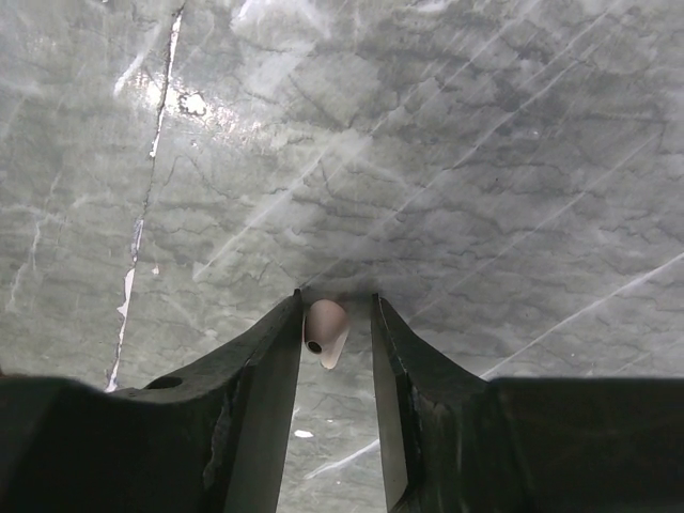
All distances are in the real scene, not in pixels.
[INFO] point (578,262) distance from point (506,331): 3.5 cm.
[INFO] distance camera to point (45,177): 13.3 cm.
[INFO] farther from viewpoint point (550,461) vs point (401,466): Point (401,466).
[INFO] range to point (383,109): 11.8 cm.
